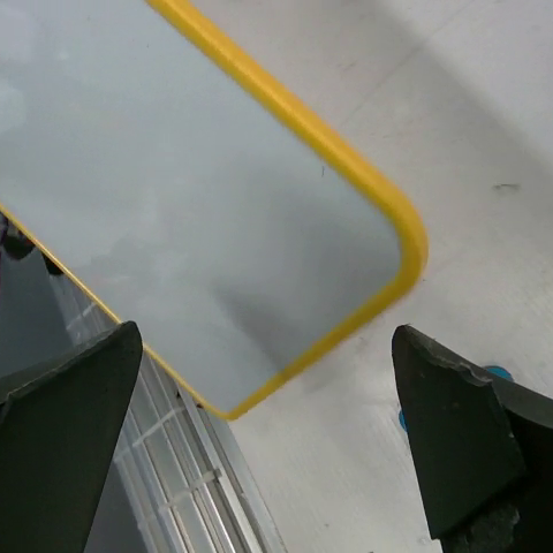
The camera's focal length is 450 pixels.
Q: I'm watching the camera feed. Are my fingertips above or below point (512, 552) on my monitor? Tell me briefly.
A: The fingertips appear above point (512, 552) in the frame.
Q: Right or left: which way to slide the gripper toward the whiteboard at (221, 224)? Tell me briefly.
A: Should be left.
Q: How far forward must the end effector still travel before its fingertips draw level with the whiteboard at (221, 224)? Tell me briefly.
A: 0.034 metres.
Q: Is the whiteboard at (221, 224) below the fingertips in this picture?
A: No.
